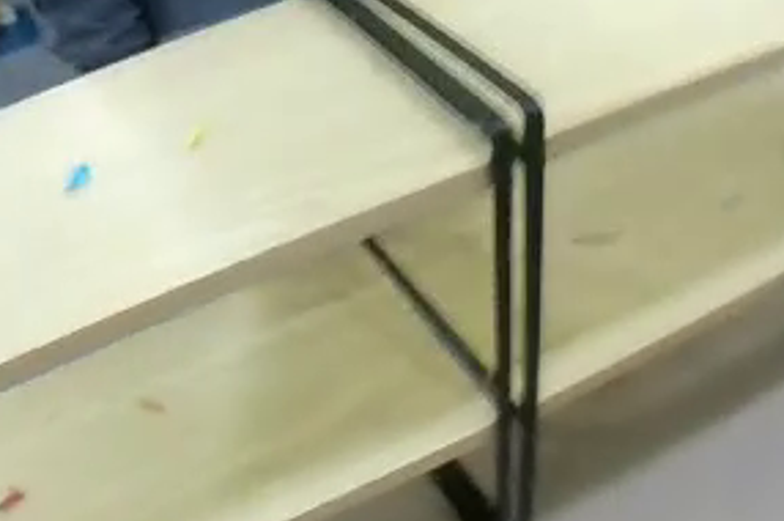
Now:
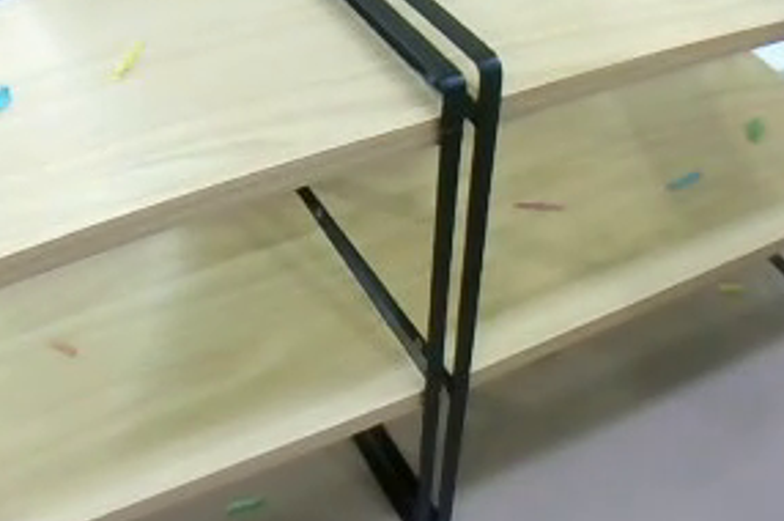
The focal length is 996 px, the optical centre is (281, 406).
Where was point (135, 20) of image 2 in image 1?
[197, 92]
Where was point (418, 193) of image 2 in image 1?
[476, 235]
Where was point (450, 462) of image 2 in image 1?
[526, 491]
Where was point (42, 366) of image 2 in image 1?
[132, 424]
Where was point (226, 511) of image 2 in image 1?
out of view
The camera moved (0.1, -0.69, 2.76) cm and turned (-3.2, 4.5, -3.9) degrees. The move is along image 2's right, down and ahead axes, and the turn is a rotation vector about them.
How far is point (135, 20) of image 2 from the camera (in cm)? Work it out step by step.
Match in image 1: (197, 92)
Lens distortion: too large to triangulate
Depth ≈ 44.6 cm
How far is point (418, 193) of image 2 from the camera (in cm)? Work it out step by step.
Match in image 1: (476, 235)
Lens distortion: small
Corrected for the turn = (476, 235) rotated by (3.2, -4.5, 3.9) degrees = (411, 191)
Parallax in x = 411 - 418 = -7 px, too small to triangulate
Depth ≈ 62.5 cm
